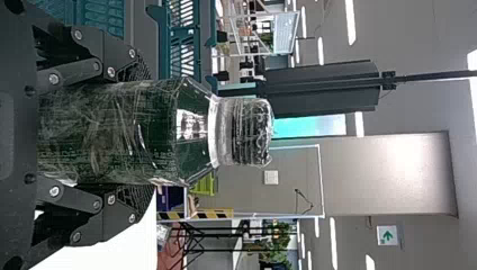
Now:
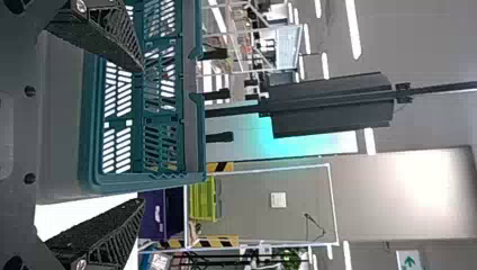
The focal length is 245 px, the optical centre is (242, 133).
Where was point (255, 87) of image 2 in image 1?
[251, 69]
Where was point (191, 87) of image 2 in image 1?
[207, 70]
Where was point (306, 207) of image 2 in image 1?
[297, 184]
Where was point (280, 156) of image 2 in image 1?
[274, 137]
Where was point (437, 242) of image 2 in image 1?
[412, 217]
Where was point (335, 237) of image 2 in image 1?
[322, 211]
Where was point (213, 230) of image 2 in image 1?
[210, 202]
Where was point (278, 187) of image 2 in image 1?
[271, 165]
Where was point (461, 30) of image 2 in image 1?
[449, 22]
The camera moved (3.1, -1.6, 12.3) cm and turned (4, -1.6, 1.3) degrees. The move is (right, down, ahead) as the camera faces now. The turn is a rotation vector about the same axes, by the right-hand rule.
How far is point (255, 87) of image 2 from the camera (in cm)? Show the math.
Same point in image 1: (251, 69)
Lens distortion: small
With the camera's turn undone = (251, 69) rotated by (-4, 1.6, -1.3) degrees = (256, 87)
Shift in x = 256 - 255 = 1 px, too small to triangulate
Estimated depth ~ 841.0 cm
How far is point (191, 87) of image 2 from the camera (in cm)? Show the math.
Same point in image 1: (207, 70)
Lens distortion: small
With the camera's turn undone = (207, 70) rotated by (-4, 1.6, -1.3) degrees = (213, 89)
Shift in x = 213 - 191 = 22 px
Pixels from centre = 213 - 242 = -29 px
Depth = (focal length * move right - pixels from centre * move ahead) / shift = (245 * 3.1 - (-29) * 12.3) / 22 = (759.5 - (-356.7)) / 22 = 1116.2 / 22 = 50.7 cm
